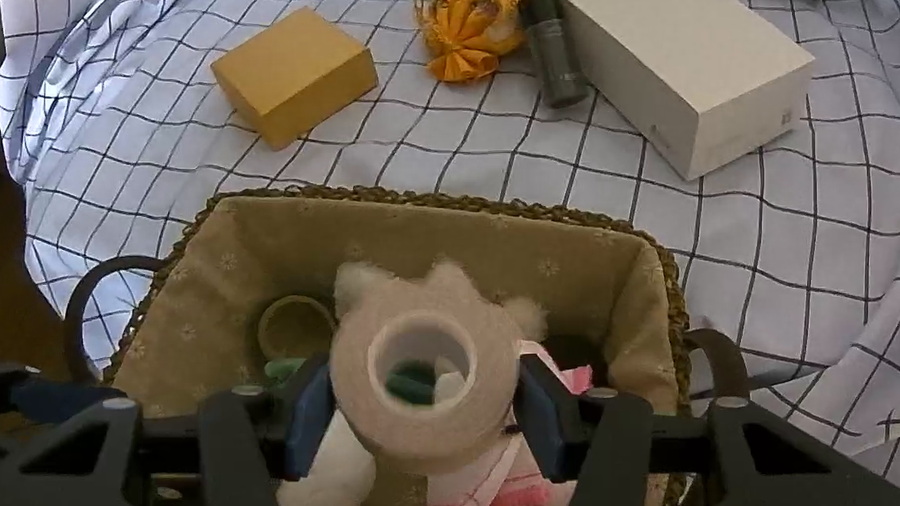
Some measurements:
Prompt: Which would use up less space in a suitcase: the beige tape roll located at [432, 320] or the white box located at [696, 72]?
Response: the beige tape roll

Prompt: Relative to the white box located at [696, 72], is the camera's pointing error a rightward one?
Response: no

